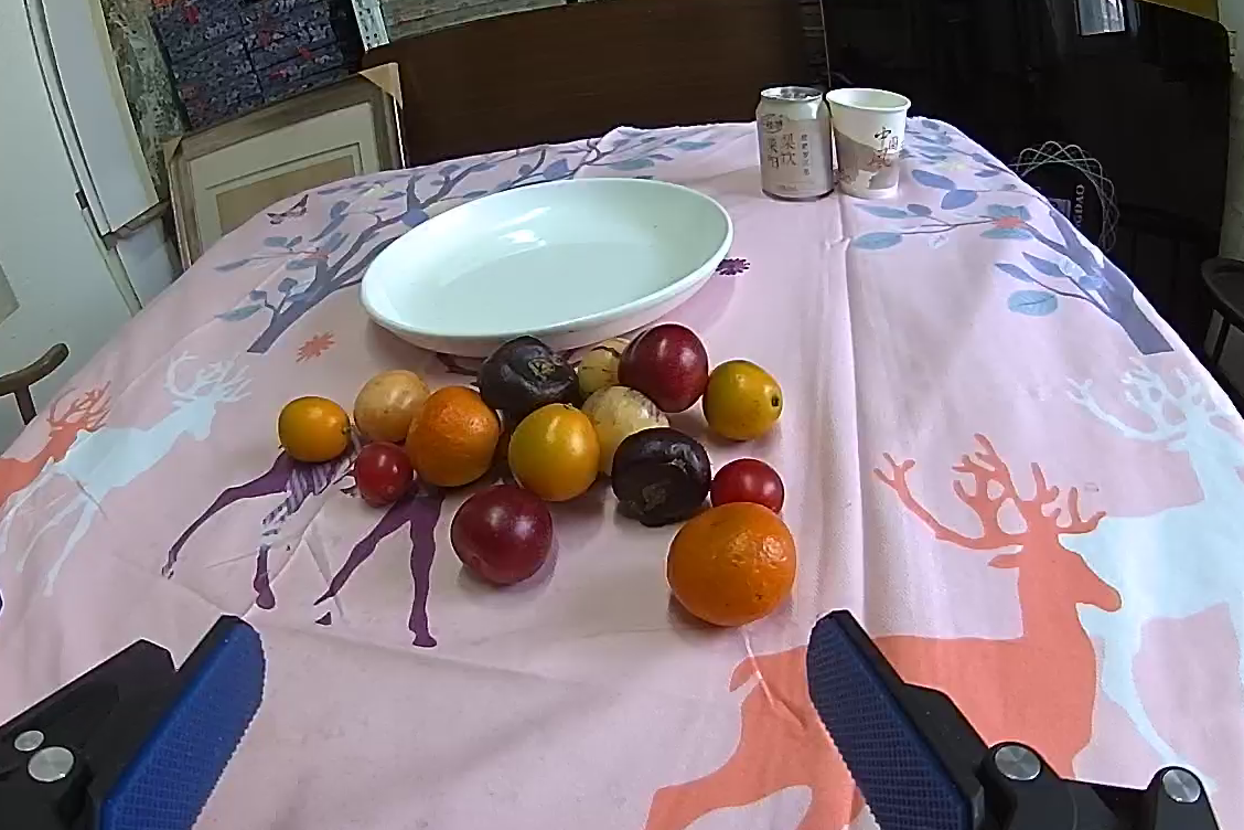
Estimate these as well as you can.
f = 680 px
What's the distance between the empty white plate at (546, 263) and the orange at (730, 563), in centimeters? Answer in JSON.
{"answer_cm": 32.4}
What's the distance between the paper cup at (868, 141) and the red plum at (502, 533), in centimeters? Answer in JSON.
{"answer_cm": 44.3}
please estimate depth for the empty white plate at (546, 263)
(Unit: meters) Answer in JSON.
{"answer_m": 0.491}
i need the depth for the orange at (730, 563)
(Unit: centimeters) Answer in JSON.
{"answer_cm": 21.9}
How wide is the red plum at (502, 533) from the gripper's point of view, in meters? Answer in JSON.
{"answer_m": 0.040}
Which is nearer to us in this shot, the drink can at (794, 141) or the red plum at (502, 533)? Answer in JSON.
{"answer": "red plum"}
